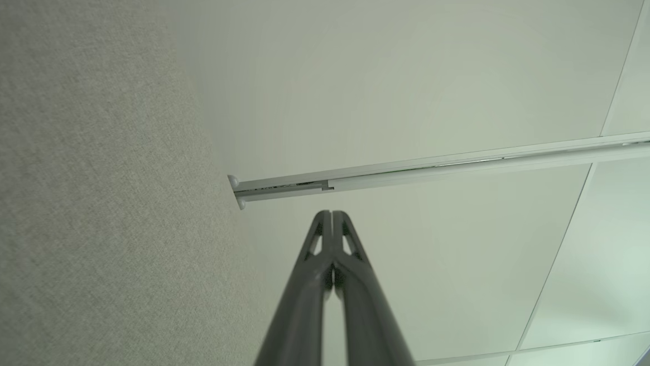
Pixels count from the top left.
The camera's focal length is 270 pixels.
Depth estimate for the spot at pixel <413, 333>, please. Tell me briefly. Roughly 110.7 cm from the viewpoint.
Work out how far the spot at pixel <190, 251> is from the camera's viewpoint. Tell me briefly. 26.5 cm from the camera.
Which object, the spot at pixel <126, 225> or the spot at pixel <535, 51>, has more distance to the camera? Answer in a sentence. The more distant is the spot at pixel <535, 51>.
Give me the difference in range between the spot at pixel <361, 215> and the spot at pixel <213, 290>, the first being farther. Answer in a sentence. That's about 54.1 cm.
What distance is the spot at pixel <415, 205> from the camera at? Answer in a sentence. The depth is 82.0 cm.
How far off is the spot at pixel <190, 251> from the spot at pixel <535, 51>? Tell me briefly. Just about 77.3 cm.
